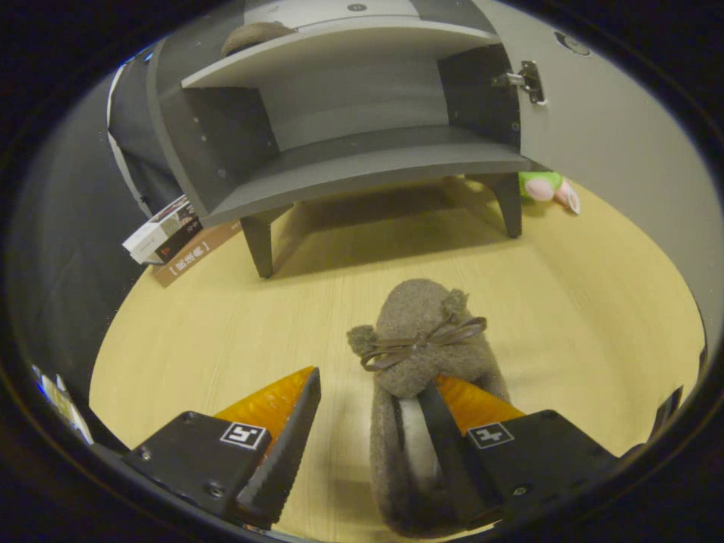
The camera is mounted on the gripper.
Depth to the wooden floor @ (554, 302), please. Measure in m. No need to be exact. If something is missing from the image, reply "absent".
0.20
Do you have the open shoe cabinet in sight?
yes
